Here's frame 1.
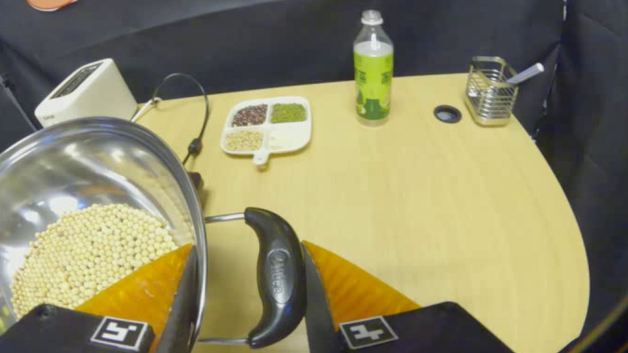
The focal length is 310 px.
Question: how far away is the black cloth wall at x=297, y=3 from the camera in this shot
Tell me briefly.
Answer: Depth: 22.5 inches.

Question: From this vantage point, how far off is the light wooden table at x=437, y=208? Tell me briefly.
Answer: 15.3 inches.

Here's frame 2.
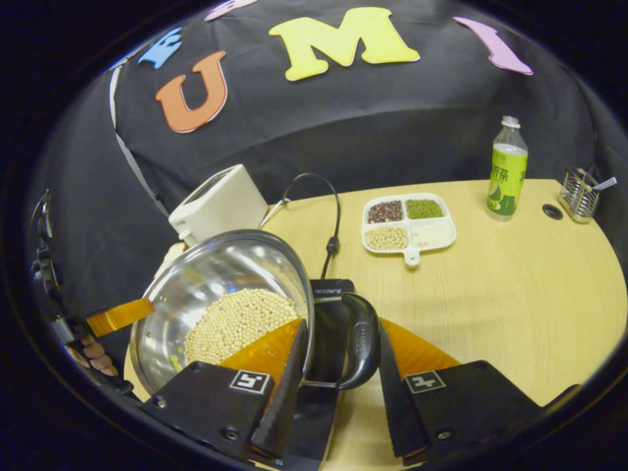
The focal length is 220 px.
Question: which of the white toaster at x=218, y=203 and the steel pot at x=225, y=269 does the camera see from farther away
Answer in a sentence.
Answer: The white toaster is further away.

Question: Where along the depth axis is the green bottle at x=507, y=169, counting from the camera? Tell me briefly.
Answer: 7.9 inches, roughly.

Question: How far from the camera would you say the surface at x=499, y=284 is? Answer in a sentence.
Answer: I'd say 7.7 inches.

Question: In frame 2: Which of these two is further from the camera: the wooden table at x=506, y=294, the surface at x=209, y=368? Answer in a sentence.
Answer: The wooden table at x=506, y=294, it's more distant.

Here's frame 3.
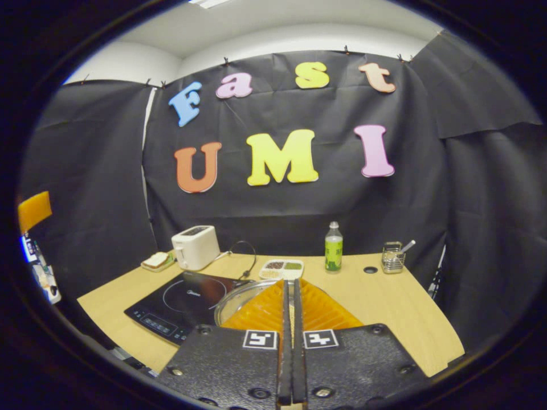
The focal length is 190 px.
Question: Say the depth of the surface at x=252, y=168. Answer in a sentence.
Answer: That's 36.1 inches.

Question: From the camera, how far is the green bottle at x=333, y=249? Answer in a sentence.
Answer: It's about 23.1 inches away.

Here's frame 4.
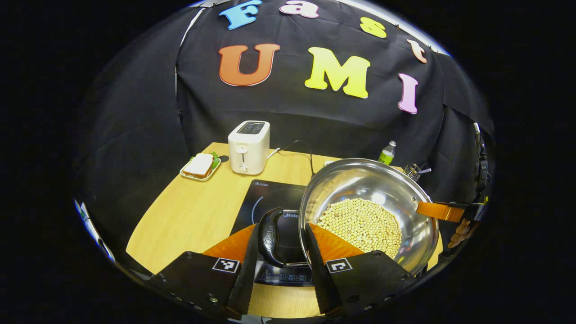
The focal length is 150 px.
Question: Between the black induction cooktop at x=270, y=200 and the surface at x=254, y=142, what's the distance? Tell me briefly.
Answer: Straight line: 7.7 inches.

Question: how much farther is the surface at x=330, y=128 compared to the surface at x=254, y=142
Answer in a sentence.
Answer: The surface at x=330, y=128 is 9.8 inches farther back.

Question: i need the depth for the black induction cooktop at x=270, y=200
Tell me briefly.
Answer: 14.2 inches.

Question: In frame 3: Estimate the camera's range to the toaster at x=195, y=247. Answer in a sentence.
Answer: Its depth is about 26.2 inches.

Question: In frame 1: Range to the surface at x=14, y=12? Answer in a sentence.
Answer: It's about 15.2 inches away.

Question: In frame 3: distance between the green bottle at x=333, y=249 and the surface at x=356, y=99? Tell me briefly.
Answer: ~33.3 inches

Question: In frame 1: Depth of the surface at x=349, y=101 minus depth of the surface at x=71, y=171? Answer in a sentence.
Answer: The surface at x=349, y=101 is 14.9 inches farther back.

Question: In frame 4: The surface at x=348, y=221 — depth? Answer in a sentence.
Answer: It's about 7.5 inches away.

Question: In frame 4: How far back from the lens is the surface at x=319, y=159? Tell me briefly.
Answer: 24.7 inches, roughly.

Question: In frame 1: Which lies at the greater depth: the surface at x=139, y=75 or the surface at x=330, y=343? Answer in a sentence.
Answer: The surface at x=139, y=75 is the more distant one.

